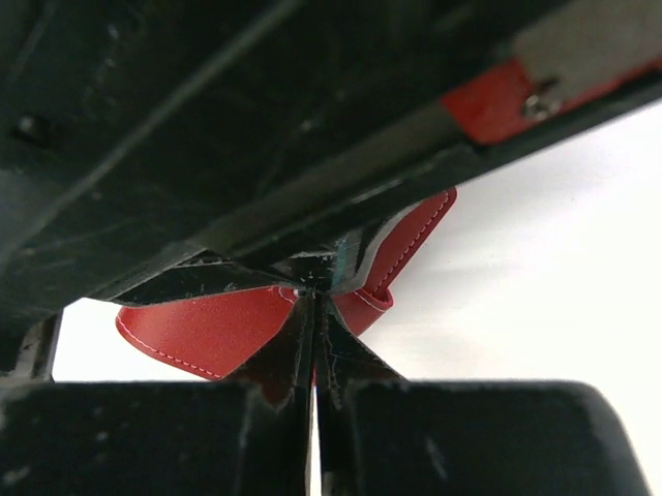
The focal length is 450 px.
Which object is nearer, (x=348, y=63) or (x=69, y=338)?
(x=348, y=63)

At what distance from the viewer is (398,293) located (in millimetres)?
173

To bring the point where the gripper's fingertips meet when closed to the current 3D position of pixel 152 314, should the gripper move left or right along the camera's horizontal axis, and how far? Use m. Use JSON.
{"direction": "left", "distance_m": 0.056}

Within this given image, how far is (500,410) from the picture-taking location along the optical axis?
0.107 feet

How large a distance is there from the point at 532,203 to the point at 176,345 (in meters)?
0.135

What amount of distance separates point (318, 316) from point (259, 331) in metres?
0.048

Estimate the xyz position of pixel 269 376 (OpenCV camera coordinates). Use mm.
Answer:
(-11, 23, 79)

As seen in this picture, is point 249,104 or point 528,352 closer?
point 249,104

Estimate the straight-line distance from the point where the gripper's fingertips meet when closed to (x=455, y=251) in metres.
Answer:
0.056

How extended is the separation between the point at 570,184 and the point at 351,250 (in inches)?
3.77

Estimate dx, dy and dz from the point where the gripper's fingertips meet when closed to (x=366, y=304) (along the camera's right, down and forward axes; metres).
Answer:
(0.017, 0.002, 0.002)

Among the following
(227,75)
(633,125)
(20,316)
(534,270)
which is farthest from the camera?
(534,270)

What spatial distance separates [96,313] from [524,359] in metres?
0.175

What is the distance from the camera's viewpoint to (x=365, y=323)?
0.507ft

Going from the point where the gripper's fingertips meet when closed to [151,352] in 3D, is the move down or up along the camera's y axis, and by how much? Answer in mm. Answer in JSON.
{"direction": "down", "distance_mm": 20}

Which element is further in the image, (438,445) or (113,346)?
(113,346)

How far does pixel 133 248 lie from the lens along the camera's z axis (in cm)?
3.7

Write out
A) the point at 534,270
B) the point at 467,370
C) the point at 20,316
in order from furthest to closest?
the point at 467,370 → the point at 534,270 → the point at 20,316

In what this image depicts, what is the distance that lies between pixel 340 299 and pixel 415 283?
38mm

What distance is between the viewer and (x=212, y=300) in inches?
6.02

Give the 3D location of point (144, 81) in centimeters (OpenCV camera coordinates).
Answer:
(-1.2, -1.0, 2.7)

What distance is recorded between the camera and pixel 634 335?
18.7cm

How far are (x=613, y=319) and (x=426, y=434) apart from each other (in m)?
0.187

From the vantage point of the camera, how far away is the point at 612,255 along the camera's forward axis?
0.170 meters

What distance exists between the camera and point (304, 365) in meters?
0.086

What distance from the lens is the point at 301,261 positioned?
0.365 ft

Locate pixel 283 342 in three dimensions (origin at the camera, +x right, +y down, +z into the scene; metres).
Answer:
(-0.010, 0.021, 0.098)
